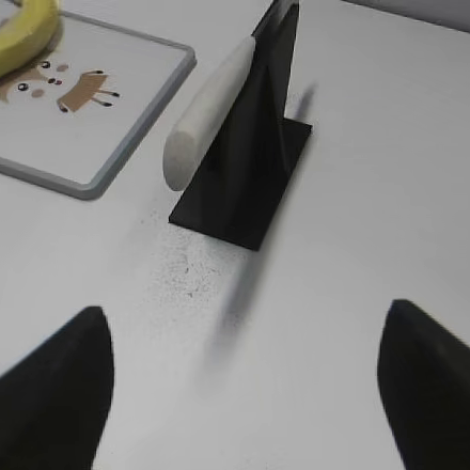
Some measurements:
Operator: Does the knife handle have a width larger than 5 centimeters? Return JSON.
Robot: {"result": false}
Operator: What distance is the knife handle from the camera at (centimetres)? Return JSON.
Robot: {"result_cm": 26.6}
